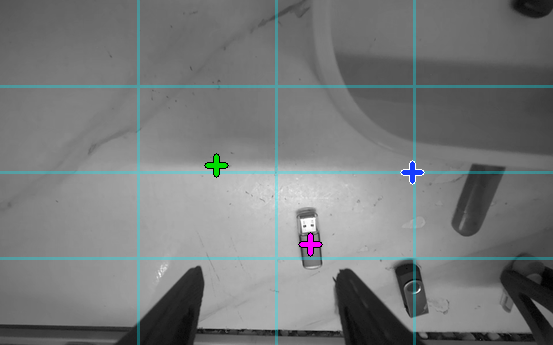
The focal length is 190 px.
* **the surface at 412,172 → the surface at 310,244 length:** 3.7 inches
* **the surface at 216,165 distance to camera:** 5.9 inches
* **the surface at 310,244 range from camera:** 6.3 inches
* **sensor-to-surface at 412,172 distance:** 5.7 inches
